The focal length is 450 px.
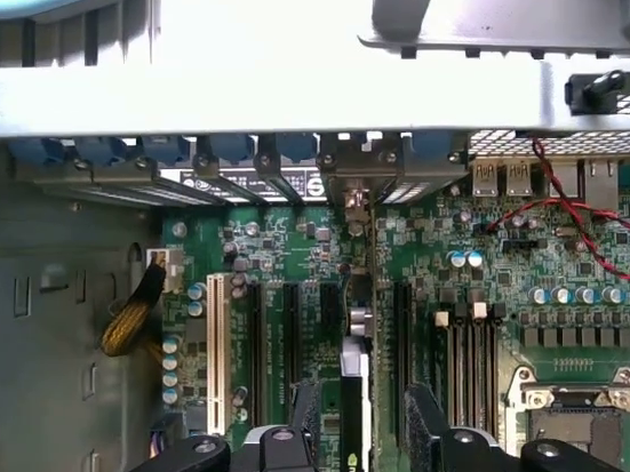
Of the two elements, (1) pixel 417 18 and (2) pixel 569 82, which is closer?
(2) pixel 569 82

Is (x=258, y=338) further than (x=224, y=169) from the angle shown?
Yes

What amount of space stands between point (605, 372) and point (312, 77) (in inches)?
9.60

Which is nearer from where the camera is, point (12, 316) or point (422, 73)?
point (422, 73)

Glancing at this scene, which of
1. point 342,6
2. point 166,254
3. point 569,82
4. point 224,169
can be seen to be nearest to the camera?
point 569,82

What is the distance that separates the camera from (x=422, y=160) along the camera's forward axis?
144mm

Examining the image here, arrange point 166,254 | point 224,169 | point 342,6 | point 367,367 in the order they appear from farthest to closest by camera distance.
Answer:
1. point 342,6
2. point 166,254
3. point 367,367
4. point 224,169

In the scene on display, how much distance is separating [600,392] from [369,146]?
0.208m

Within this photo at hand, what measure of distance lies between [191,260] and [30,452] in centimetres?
12.0

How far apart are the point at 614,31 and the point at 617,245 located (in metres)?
0.130

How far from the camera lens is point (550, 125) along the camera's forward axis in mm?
102

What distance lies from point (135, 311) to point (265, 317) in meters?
0.081

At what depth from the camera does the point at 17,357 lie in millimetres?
156

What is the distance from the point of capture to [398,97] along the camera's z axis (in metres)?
0.103

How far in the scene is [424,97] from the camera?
4.06 inches

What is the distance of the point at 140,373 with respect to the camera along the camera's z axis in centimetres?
24.5

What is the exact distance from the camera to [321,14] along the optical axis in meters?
0.273

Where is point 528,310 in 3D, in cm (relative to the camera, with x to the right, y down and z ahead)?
(12.0, 4.2, 24.9)

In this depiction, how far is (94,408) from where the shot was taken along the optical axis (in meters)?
0.204

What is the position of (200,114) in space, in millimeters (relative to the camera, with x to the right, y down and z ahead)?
(-27, -28, 106)

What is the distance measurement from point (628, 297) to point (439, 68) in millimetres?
218

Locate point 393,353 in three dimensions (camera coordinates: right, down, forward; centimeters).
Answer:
(4.4, 6.6, 25.2)

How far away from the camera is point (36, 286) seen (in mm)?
165
